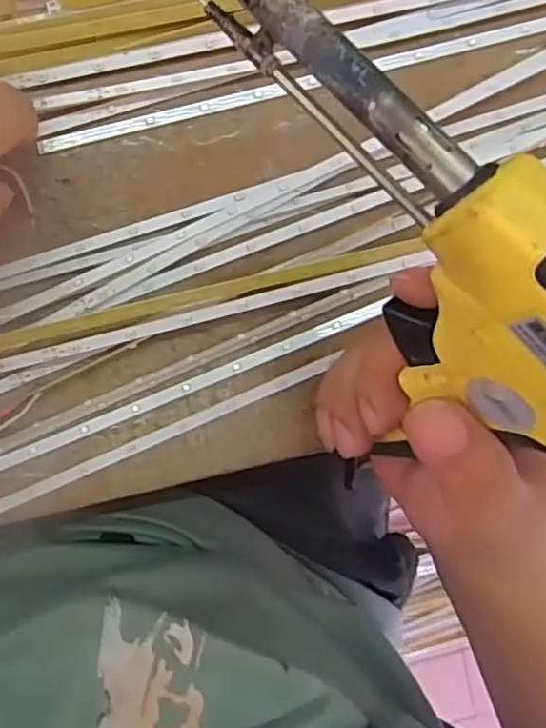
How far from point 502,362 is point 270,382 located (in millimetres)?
122

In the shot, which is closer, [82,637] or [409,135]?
[409,135]

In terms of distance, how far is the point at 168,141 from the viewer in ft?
0.883

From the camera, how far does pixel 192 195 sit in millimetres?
278

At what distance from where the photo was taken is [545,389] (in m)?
0.200

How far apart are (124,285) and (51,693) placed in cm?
18.0

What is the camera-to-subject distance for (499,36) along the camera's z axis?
11.93 inches

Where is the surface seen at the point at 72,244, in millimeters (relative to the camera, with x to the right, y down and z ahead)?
(-93, -56, 264)

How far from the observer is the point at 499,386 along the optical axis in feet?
0.699

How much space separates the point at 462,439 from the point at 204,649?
15.5cm

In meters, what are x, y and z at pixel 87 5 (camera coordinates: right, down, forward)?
(-0.079, -0.154, 0.235)

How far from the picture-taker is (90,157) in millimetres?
260

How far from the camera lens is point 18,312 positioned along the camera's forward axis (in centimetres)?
25.6

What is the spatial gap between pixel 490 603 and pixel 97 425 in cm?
19.5

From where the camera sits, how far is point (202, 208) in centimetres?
27.7

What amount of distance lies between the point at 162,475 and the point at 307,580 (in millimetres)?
166

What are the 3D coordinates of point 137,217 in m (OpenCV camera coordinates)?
(-0.065, -0.069, 0.274)

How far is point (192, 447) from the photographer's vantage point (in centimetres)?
30.5

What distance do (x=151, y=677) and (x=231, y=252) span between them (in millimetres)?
192
